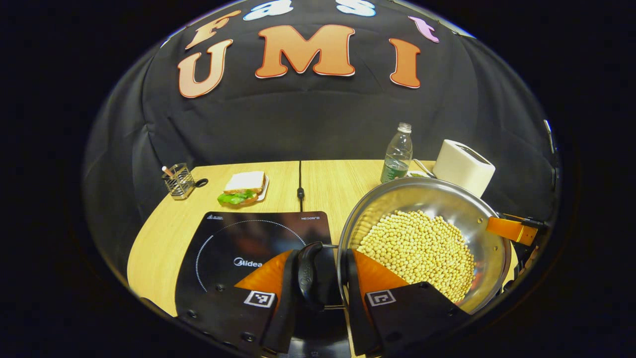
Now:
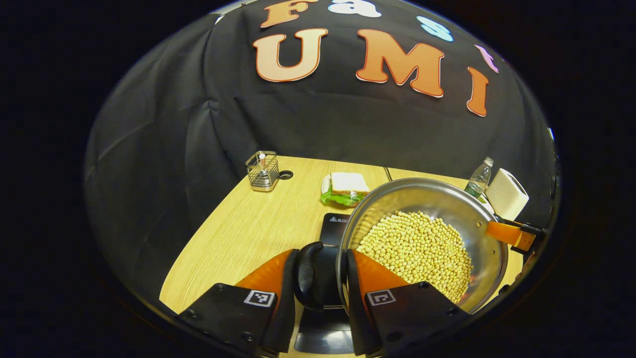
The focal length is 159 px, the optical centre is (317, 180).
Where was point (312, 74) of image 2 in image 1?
[219, 84]
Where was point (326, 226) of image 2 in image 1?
[202, 224]
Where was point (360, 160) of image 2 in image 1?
[279, 157]
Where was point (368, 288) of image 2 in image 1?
on the gripper
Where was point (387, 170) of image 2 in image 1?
[301, 163]
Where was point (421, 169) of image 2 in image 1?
[350, 157]
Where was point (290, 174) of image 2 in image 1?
[206, 181]
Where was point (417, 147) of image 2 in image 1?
[337, 134]
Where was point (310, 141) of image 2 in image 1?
[230, 147]
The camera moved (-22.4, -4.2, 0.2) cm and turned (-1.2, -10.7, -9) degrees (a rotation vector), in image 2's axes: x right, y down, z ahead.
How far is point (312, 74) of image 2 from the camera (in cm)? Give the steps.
In image 1: (219, 84)
Lens distortion: too large to triangulate
Depth ≈ 50.7 cm
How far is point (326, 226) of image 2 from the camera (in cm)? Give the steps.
In image 1: (202, 224)
Lens distortion: too large to triangulate
Depth ≈ 30.7 cm
